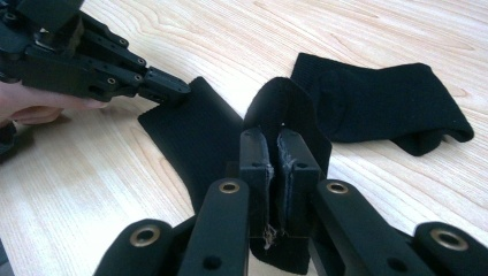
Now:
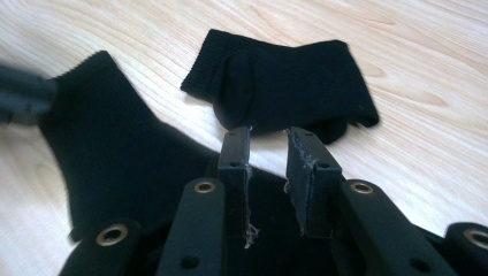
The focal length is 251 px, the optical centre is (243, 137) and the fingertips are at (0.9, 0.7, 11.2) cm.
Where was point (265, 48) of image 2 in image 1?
[350, 70]
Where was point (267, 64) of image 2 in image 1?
[356, 83]
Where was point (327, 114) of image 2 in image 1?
[420, 127]
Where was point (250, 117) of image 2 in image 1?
[343, 128]
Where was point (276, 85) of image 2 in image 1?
[366, 101]
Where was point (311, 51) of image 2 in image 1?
[395, 72]
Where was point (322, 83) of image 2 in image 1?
[411, 100]
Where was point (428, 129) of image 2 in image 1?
out of view
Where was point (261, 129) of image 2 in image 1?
[355, 138]
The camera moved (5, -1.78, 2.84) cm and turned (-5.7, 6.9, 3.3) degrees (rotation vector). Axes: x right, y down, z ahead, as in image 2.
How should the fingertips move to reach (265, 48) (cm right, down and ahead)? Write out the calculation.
Match in image 1: (350, 70)
Lens distortion: small
Corrected for the turn = (350, 70) rotated by (5.7, -6.9, -3.3) degrees = (314, 41)
Shift in x = 314 − 265 = 49 px
Pixels from centre = 314 − 243 = 71 px
Depth = (focal length × move right − pixels from centre × move ahead) / shift = (251 × 5 − 71 × 2.84) / 49 = (1255 − 201.64) / 49 = 1053.36 / 49 = 21.5 cm
Right of the camera = (x − centre x) × depth / focal length = (265 − 243) × 21.5 / 251 = 1.9 cm
Down from the camera = (y − centre y) × depth / focal length = (48 − 137) × 21.5 / 251 = -7.6 cm
From the fingertips = (right, down, depth) − fingertips = (1.9, -7.6, 21.5) − (0.9, 0.7, 11.2) = (1.0, -8.3, 10.3) cm
Would the fingertips close on that exact spot? no
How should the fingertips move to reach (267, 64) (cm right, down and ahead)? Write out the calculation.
Match in image 1: (356, 83)
Lens distortion: small
Corrected for the turn = (356, 83) rotated by (5.7, -6.9, -3.3) degrees = (320, 54)
Shift in x = 320 − 267 = 53 px
Pixels from centre = 320 − 243 = 77 px
Depth = (focal length × move right − pixels from centre × move ahead) / shift = (251 × 5 − 77 × 2.84) / 53 = (1255 − 218.68) / 53 = 1036.32 / 53 = 19.6 cm
Right of the camera = (x − centre x) × depth / focal length = (267 − 243) × 19.6 / 251 = 1.9 cm
Down from the camera = (y − centre y) × depth / focal length = (64 − 137) × 19.6 / 251 = -5.7 cm
From the fingertips = (right, down, depth) − fingertips = (1.9, -5.7, 19.6) − (0.9, 0.7, 11.2) = (1.0, -6.4, 8.4) cm
Would the fingertips close on that exact spot? no
